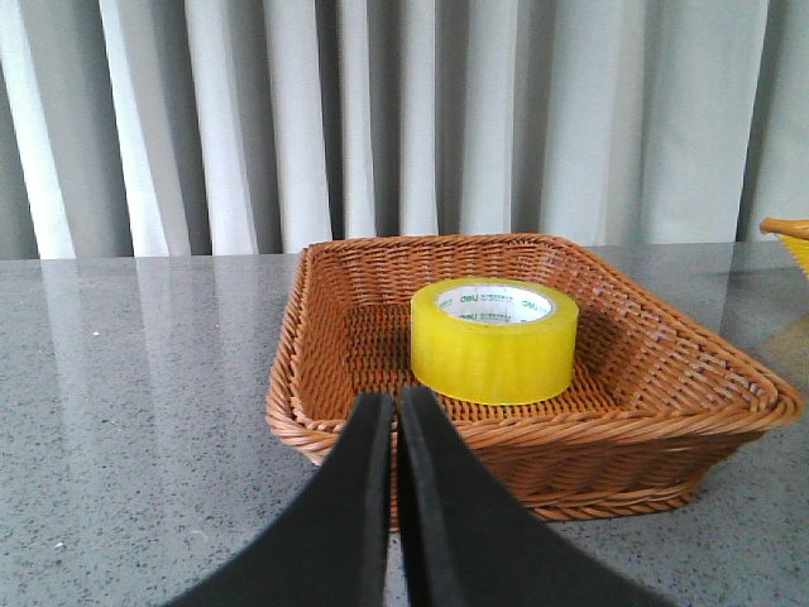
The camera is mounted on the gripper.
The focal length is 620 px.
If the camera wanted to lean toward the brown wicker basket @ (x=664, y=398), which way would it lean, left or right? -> right
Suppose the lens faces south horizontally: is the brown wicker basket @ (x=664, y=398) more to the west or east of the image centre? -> west
